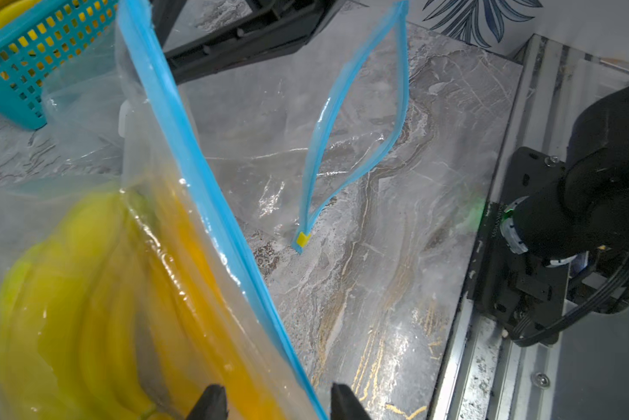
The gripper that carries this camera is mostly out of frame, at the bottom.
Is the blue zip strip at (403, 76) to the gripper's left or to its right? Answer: right
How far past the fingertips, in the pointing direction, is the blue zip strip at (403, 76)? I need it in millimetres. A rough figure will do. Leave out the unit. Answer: 353
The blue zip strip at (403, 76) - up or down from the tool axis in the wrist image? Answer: up
